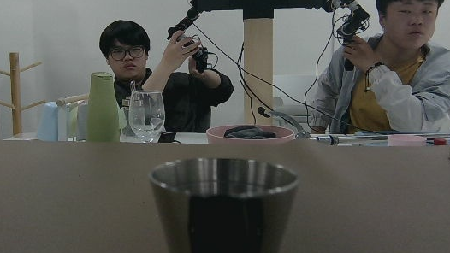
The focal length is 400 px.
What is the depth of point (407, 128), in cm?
134.0
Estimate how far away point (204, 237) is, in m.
0.151
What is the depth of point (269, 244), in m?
0.162
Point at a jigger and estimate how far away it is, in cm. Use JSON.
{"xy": [225, 207], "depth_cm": 14.8}
